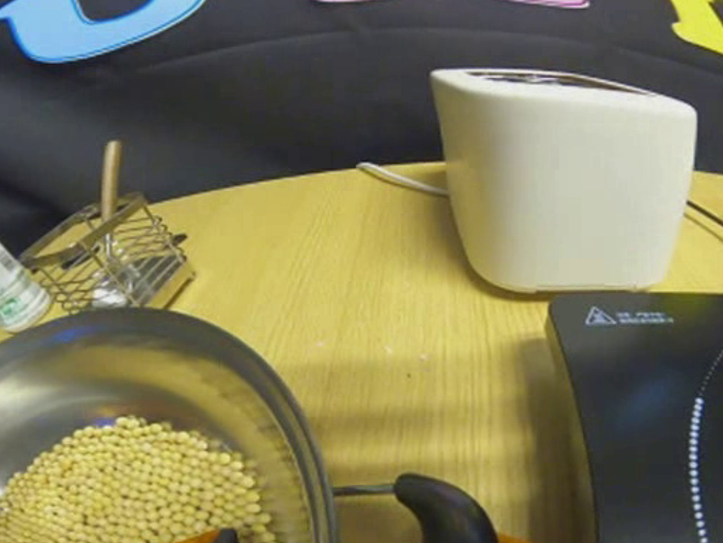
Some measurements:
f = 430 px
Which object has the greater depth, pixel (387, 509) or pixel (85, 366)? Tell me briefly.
Pixel (85, 366) is the farther one.
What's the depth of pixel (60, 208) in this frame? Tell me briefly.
Depth: 65.4 centimetres.
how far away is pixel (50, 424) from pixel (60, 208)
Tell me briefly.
They're about 66.2 centimetres apart.
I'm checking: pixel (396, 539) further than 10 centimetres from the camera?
yes
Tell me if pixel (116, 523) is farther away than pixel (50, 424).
no
